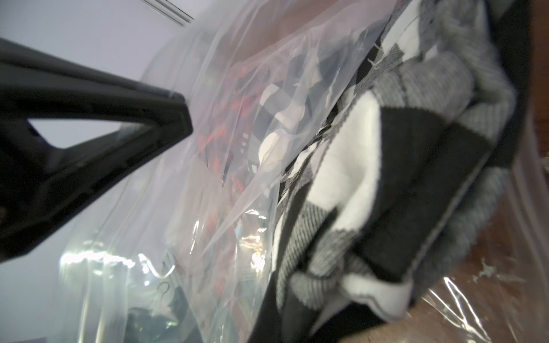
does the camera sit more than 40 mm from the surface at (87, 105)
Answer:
Yes
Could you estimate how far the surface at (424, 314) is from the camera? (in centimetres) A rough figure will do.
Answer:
14 cm
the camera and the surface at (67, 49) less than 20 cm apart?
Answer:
No
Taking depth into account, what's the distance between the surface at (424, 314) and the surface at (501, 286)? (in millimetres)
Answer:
50 mm
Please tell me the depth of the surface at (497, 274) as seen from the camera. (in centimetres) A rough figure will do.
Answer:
12 cm
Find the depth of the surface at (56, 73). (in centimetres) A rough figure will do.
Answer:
6 cm
